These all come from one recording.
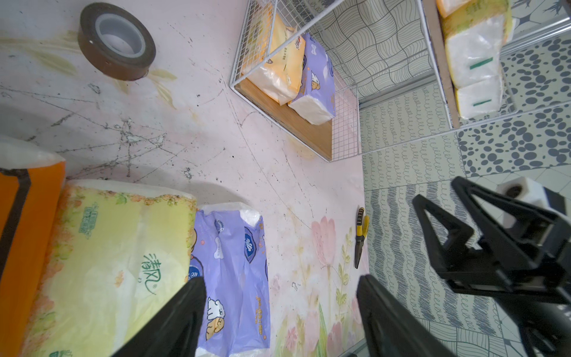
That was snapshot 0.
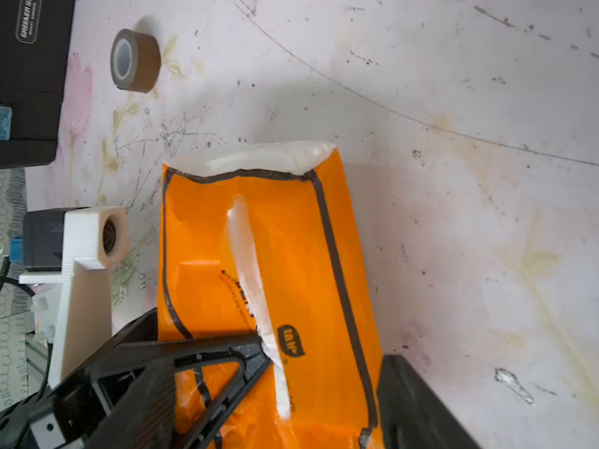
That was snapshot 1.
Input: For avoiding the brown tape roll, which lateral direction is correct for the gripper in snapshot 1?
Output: right
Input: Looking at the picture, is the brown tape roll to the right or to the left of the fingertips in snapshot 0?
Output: left
